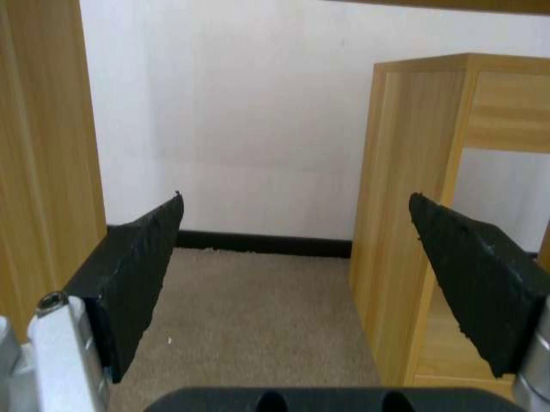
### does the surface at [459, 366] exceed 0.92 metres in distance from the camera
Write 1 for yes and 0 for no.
0

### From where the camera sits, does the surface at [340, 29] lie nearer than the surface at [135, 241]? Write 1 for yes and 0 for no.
0

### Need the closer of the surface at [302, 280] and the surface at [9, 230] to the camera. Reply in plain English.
The nearer to the camera, of the surface at [302, 280] and the surface at [9, 230], is the surface at [9, 230].

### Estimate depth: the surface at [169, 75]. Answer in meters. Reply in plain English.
From the lens, the surface at [169, 75] is about 0.819 metres away.

